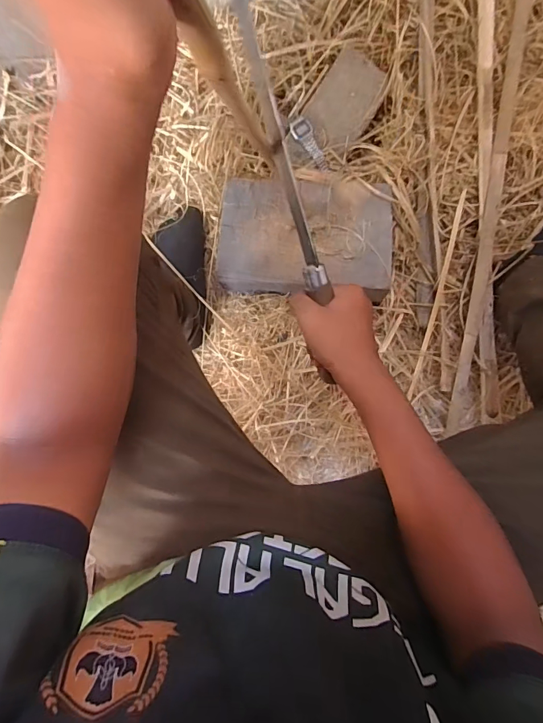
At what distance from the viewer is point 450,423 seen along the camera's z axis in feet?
2.303

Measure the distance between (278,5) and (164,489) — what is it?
2.529 feet

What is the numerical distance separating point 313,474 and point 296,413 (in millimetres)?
132

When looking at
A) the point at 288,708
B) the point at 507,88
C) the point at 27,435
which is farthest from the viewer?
the point at 507,88

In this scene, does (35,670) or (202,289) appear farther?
(202,289)

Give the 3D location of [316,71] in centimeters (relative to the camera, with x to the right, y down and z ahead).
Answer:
(7.7, -49.7, 70.4)

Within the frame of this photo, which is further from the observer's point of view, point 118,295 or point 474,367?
point 474,367

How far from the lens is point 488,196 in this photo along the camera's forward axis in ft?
2.214

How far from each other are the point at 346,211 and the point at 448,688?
23.25 inches

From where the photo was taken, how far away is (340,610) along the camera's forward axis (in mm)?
302

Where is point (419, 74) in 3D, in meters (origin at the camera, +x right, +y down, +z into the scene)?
(0.250, -0.484, 0.692)

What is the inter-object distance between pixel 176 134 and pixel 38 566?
72.2cm

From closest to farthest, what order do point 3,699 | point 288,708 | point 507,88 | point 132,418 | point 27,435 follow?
point 3,699 → point 288,708 → point 27,435 → point 132,418 → point 507,88

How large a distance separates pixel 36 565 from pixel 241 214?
578 mm

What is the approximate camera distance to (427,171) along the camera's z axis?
0.688 meters

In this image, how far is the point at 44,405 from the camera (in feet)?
0.818

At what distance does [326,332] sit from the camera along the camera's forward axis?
15.02 inches

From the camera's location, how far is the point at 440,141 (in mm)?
696

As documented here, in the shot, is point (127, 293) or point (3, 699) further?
point (127, 293)

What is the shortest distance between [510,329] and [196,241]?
532mm

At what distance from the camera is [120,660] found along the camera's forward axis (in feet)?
0.721

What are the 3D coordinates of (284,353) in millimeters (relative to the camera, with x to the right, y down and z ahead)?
(22, -13, 712)

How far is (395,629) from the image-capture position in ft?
0.948
